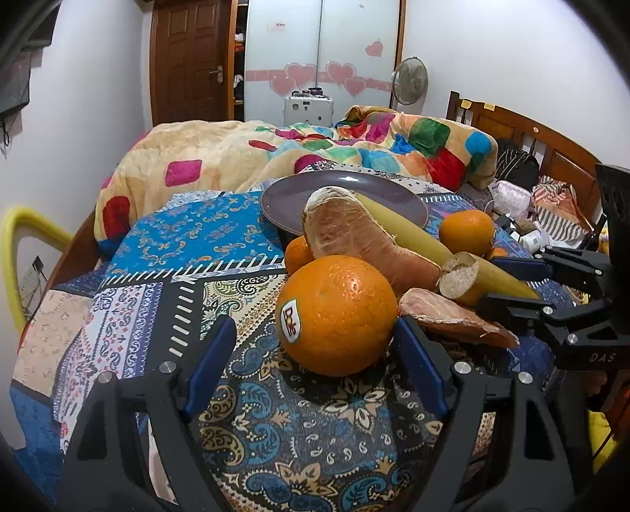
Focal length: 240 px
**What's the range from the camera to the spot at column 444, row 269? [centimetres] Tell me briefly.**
Approximately 15.5 centimetres.

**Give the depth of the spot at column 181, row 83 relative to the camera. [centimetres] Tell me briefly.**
Looks like 172.8 centimetres.

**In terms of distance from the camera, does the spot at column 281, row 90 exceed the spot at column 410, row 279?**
Yes.

